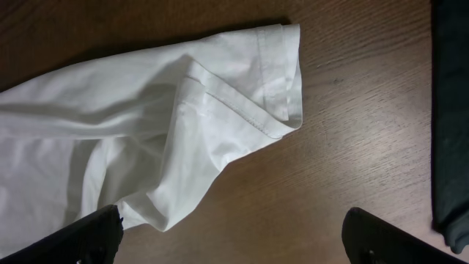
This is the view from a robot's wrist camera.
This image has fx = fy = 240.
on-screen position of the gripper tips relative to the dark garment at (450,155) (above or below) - Below.
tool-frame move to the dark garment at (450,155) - Right by 22.8 cm, down by 5.5 cm and forward by 14.5 cm.
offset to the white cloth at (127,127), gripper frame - Left by 10.3 cm, down by 2.2 cm and forward by 14.1 cm.
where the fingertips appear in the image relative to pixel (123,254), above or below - Above.
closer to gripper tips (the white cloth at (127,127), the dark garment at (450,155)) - The white cloth.
